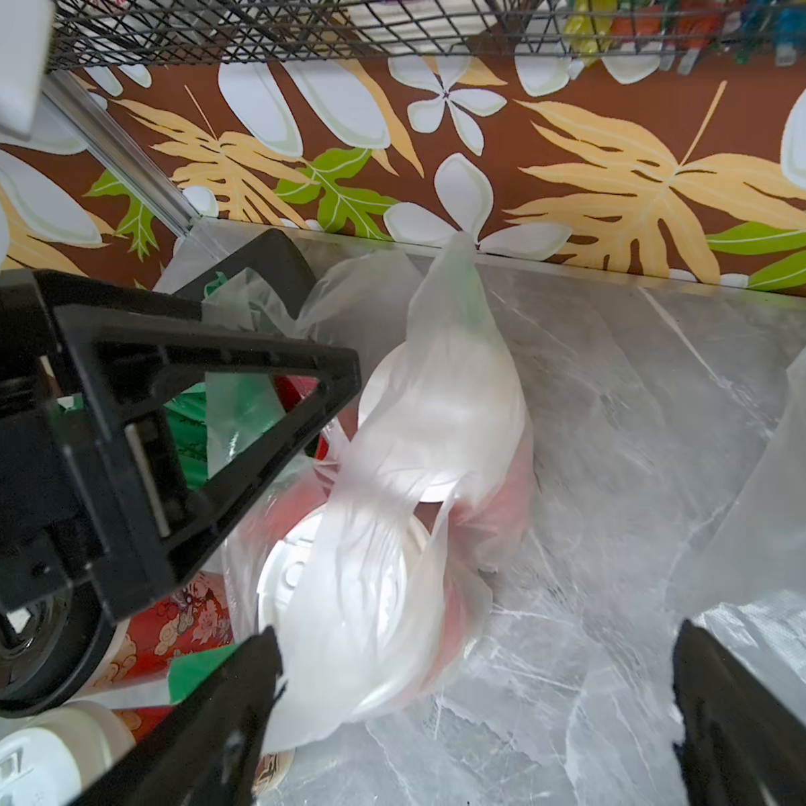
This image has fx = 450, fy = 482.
sensor-to-black lid at (25, 669) distance:
228 mm
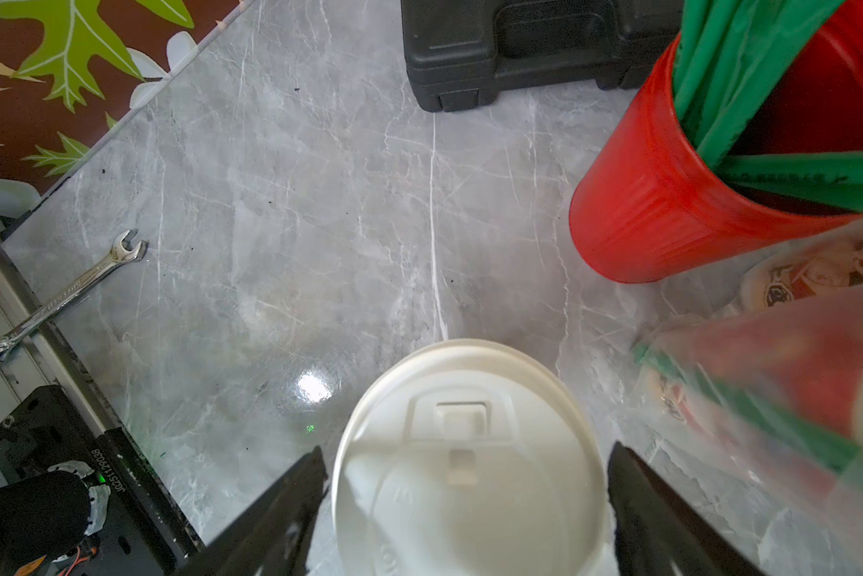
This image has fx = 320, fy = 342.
sensor-to-wrench at (120, 255) distance:
304 mm
